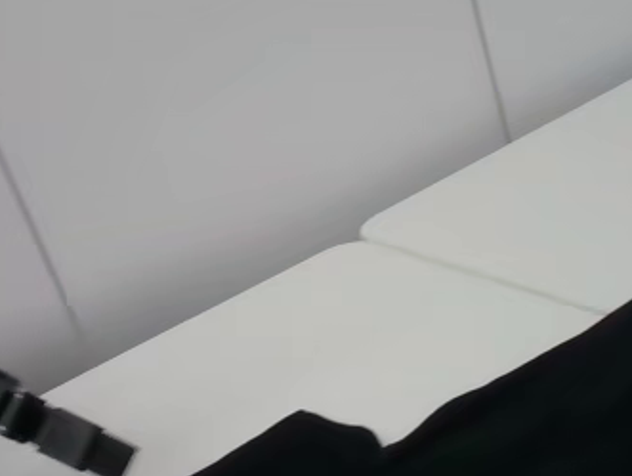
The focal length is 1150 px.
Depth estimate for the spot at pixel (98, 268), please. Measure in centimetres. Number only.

84.3

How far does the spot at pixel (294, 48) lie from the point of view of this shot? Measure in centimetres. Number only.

86.9

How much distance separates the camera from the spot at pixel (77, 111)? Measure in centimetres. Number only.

81.2

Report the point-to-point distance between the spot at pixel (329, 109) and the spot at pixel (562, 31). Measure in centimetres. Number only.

21.9

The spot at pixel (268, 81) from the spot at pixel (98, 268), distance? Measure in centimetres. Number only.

18.7

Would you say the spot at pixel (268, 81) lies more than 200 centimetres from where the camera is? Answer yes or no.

no

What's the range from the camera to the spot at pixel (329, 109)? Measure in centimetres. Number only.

89.3

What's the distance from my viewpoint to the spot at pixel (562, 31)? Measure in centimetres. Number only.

96.6

